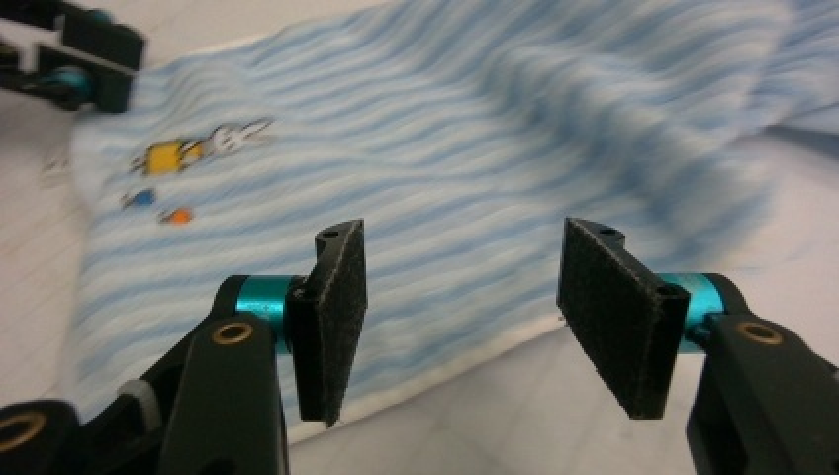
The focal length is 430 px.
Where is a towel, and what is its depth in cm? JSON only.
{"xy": [462, 121], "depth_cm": 22.1}
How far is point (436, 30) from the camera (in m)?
0.28
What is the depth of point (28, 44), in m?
0.30
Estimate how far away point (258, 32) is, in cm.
29.2
